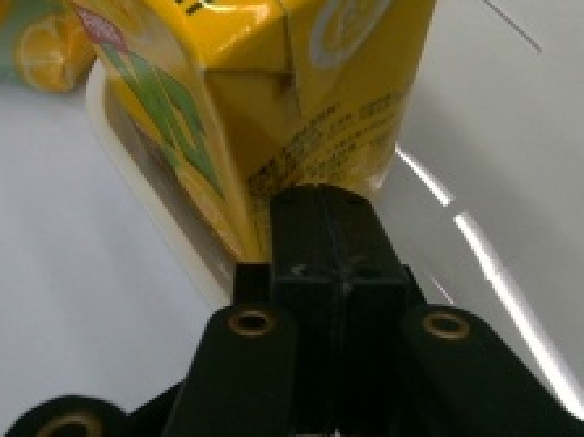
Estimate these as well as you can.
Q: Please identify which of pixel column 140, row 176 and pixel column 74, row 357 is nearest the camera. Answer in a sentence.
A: That's pixel column 140, row 176.
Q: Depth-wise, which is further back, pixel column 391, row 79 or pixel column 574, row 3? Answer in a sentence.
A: Pixel column 574, row 3 sits farther back.
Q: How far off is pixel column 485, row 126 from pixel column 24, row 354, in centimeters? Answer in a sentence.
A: It comes to 15.2 centimeters.
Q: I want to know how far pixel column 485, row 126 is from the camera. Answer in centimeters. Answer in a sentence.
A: It's 17.9 centimeters away.
